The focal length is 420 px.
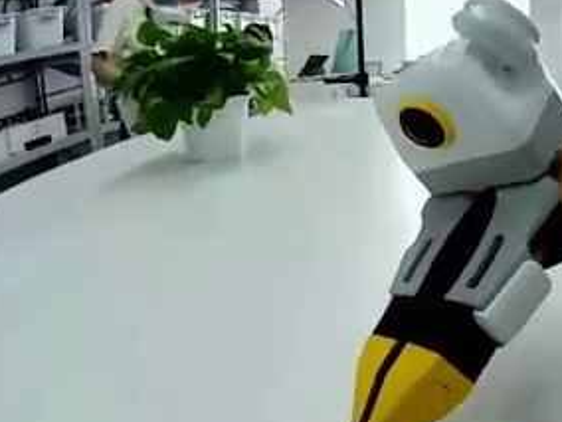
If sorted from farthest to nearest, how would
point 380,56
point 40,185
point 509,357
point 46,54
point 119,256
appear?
point 380,56 → point 46,54 → point 40,185 → point 119,256 → point 509,357

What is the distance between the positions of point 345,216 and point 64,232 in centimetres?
42.2

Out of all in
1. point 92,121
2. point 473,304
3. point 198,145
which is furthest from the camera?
point 92,121

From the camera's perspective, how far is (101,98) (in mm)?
2397

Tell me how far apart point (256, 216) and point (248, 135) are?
0.624 meters

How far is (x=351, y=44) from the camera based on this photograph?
2.020 metres

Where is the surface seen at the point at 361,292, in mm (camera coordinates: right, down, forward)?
(66, 68, 341)

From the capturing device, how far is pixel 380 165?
71.5 centimetres

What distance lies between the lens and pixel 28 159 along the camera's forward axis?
1961 mm

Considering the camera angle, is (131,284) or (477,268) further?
(131,284)

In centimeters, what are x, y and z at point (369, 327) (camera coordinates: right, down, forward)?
(6.4, 8.5, 29.4)

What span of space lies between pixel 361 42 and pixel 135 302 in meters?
1.985

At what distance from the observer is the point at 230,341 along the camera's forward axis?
0.298 meters

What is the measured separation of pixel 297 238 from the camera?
457 mm

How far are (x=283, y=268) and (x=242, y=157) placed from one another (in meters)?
0.516

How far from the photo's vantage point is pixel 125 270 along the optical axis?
1.427ft

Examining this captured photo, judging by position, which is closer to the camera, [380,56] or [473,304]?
[473,304]

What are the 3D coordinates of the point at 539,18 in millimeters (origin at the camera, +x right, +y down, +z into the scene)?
(3135, -2648, 4274)

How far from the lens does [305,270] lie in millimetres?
387

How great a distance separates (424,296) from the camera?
176mm

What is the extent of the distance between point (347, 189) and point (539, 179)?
17.80 inches

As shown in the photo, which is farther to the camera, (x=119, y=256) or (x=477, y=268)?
(x=119, y=256)

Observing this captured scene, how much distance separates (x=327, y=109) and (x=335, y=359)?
4.433 feet
